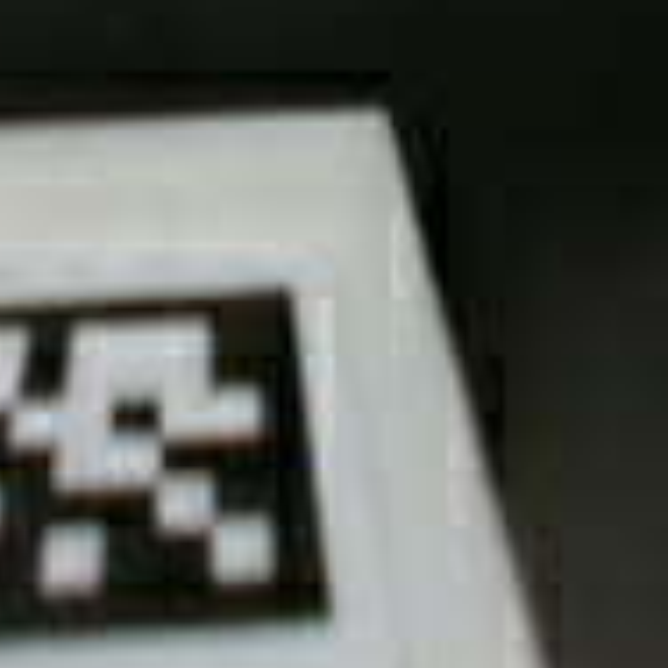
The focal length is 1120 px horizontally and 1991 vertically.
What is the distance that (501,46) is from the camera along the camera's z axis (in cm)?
8.8

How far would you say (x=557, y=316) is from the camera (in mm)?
93

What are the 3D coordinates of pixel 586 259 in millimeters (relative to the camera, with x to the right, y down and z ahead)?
(20, -3, 92)

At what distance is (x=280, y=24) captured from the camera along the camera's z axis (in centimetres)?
8.6

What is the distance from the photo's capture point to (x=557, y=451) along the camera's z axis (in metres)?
0.095

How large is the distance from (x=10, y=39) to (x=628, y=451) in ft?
0.176

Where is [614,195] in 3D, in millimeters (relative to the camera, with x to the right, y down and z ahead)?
(22, -6, 91)

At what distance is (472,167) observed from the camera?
9.0cm

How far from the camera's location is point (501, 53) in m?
0.088

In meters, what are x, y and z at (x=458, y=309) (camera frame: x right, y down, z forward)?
(0.010, -0.001, 0.092)

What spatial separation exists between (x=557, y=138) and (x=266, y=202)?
2.3 cm

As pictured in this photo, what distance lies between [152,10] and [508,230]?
0.098 ft

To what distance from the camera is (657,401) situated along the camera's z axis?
0.095 meters

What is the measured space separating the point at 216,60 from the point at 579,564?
39mm

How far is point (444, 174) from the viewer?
90 millimetres

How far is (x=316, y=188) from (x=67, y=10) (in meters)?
0.021

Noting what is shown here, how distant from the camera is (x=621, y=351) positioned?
0.308ft
